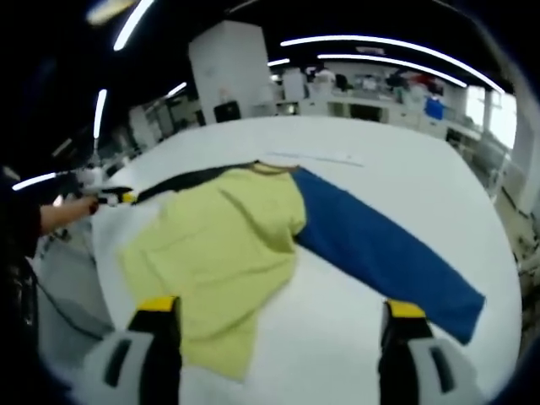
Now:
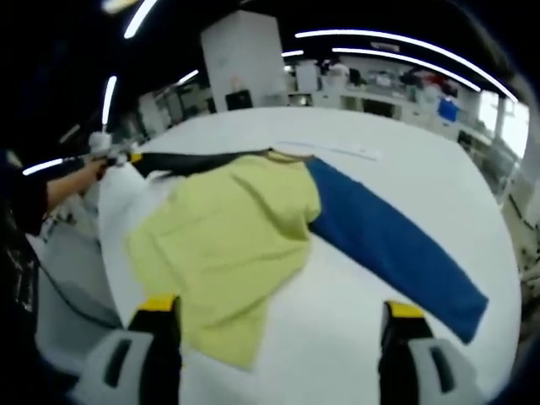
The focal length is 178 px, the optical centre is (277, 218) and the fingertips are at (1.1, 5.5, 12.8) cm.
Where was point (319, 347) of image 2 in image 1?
[311, 356]
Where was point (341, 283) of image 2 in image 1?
[329, 293]
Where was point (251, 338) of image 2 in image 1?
[243, 350]
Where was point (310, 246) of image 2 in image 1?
[296, 258]
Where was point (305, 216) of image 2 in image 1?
[290, 228]
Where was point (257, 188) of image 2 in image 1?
[244, 202]
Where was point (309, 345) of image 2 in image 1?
[300, 355]
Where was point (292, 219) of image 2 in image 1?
[277, 232]
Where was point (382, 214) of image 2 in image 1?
[369, 221]
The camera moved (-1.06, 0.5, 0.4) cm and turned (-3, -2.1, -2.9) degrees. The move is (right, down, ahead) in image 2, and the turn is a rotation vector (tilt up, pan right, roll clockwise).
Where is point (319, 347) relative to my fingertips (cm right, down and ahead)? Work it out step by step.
In image 1: (311, 356)
Lens distortion: too large to triangulate
Depth by eye ≈ 13.6 cm
Right of the camera ≈ 4.1 cm
Down from the camera ≈ 12.6 cm
Offset = (right, down, depth) - fingertips = (4.1, 12.6, 13.6) - (1.1, 5.5, 12.8) = (3.0, 7.1, 0.8) cm
Between the fingers? no
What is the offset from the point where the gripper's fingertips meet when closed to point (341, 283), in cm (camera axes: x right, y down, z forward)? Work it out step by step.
In image 1: (329, 293)
Lens distortion: too large to triangulate
Depth by eye ≈ 18.3 cm
Right of the camera ≈ 7.3 cm
Down from the camera ≈ 7.5 cm
Offset = (right, down, depth) - fingertips = (7.3, 7.5, 18.3) - (1.1, 5.5, 12.8) = (6.2, 2.0, 5.5) cm
Between the fingers? no
